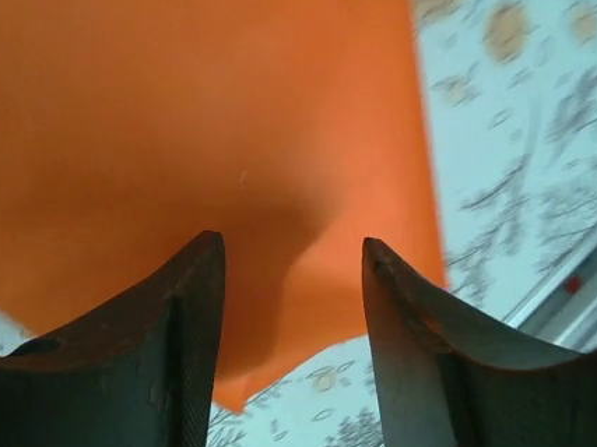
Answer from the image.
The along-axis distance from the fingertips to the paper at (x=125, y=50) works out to 4 cm.
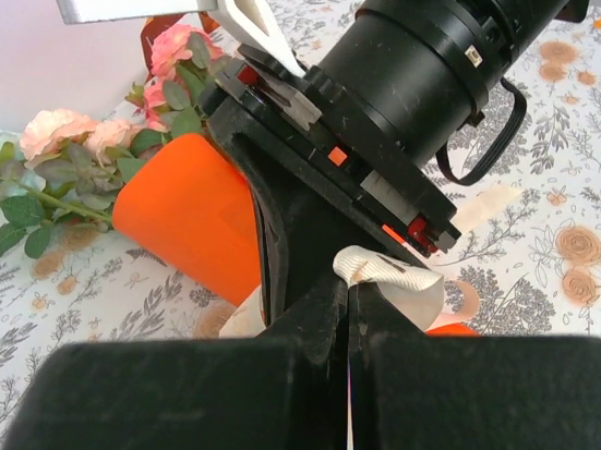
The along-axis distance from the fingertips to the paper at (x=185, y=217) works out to 13 cm.
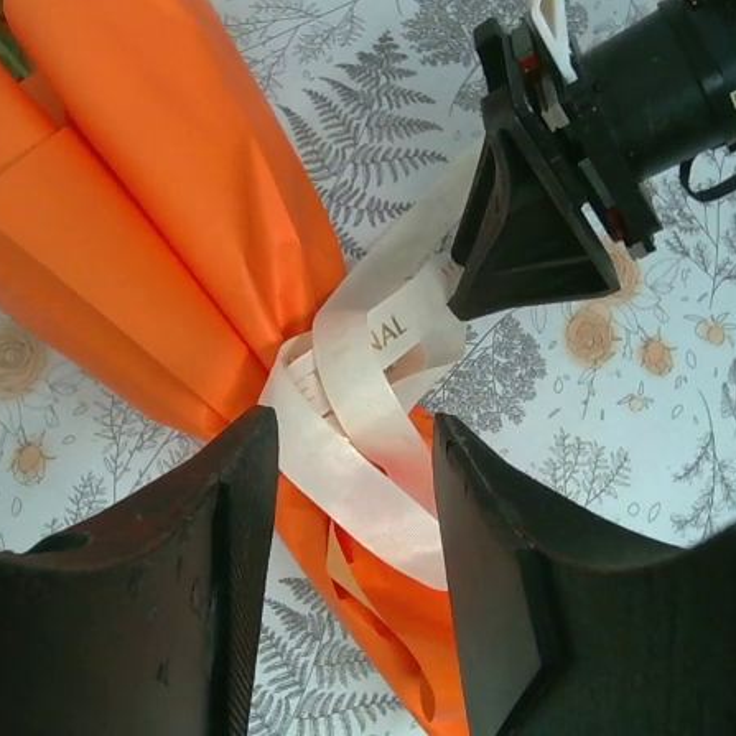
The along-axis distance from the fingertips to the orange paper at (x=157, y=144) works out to 15 cm.
